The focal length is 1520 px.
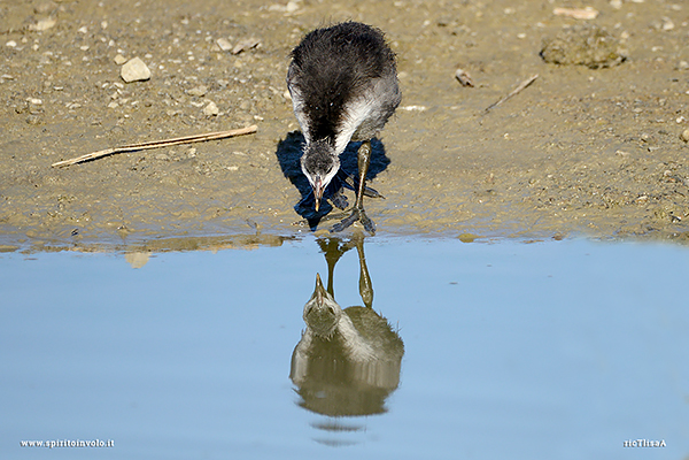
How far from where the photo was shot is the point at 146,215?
43.7ft

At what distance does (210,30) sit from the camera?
1973cm

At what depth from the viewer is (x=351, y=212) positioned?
13156 mm

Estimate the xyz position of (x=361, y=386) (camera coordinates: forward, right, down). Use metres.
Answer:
(8.54, 0.09, 0.88)

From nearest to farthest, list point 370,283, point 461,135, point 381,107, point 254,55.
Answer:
point 370,283 < point 381,107 < point 461,135 < point 254,55

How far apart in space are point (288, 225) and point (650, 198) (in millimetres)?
3157

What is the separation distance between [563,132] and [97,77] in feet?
18.5

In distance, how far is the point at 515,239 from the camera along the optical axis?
12.4 m

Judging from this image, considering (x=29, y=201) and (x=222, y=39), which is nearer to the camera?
(x=29, y=201)

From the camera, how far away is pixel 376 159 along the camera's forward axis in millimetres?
15492

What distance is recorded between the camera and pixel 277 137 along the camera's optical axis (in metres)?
16.1

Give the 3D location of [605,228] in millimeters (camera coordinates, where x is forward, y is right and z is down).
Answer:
(12594, 2168, -14)

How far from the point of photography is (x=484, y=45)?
19734 mm

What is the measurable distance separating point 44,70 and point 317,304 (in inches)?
349

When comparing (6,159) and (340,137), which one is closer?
(340,137)

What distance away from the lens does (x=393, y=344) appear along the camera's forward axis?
933 centimetres

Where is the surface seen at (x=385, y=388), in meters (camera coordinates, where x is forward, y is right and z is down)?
(8.38, 0.23, 0.87)

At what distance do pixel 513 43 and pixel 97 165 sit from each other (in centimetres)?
699

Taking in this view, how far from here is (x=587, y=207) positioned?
43.3ft

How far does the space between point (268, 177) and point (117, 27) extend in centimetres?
595

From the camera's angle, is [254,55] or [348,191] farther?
[254,55]

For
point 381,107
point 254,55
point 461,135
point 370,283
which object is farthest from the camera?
point 254,55

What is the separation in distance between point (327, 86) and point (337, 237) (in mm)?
1449
